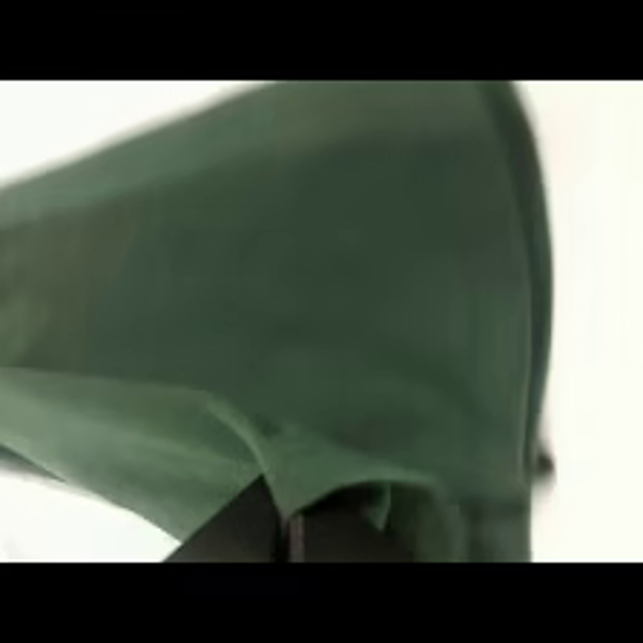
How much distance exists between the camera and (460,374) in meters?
0.223

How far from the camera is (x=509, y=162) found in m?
0.195

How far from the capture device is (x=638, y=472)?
0.630 ft

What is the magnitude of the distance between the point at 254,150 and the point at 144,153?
2.73 inches

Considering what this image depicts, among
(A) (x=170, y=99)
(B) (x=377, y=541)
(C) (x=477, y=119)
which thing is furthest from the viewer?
(A) (x=170, y=99)

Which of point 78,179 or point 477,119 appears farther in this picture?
point 78,179

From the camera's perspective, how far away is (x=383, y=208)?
226mm

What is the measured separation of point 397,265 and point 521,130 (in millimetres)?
58

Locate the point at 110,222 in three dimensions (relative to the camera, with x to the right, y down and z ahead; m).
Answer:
(-0.083, -0.066, 0.324)

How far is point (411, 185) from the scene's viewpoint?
8.55 inches

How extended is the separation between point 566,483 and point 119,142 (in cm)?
24.2

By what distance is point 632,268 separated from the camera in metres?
0.179

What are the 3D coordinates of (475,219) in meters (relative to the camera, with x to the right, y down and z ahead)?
(0.062, -0.043, 0.207)

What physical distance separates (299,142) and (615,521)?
164mm

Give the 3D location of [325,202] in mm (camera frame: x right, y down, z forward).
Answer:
(17, -56, 240)

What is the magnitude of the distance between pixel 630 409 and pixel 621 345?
0.019 metres

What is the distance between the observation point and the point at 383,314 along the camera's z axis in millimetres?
237

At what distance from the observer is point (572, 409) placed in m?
0.201

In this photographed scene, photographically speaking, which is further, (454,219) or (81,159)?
(81,159)

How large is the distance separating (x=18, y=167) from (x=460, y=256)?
27.3 centimetres

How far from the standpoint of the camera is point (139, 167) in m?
0.304

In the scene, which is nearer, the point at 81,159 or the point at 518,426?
the point at 518,426

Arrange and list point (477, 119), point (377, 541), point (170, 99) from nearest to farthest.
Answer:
point (377, 541)
point (477, 119)
point (170, 99)
